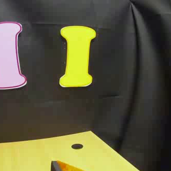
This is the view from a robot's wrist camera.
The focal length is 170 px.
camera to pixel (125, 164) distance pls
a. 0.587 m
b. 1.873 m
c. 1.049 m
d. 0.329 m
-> a
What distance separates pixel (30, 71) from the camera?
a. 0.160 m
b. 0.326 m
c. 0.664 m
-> c
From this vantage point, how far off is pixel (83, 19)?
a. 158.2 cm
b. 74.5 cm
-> b
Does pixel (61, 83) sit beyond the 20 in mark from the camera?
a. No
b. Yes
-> b
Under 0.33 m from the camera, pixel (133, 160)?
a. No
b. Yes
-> a
